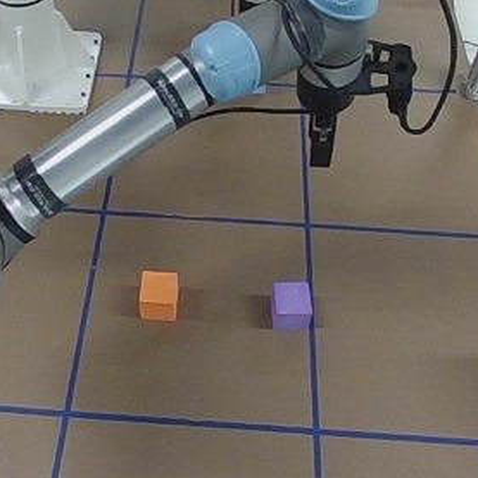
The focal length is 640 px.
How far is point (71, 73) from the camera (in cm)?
145.3
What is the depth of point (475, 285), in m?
1.154
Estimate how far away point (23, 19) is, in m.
1.300
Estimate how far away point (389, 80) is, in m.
0.739
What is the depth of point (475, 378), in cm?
105.4
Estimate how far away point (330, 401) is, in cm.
103.3
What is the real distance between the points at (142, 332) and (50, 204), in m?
0.411
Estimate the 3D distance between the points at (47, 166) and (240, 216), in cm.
57.2
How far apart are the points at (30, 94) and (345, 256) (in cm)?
76.1
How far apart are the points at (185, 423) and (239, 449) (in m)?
0.092
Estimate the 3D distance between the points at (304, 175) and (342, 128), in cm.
16.3
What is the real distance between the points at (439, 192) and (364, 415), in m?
0.506
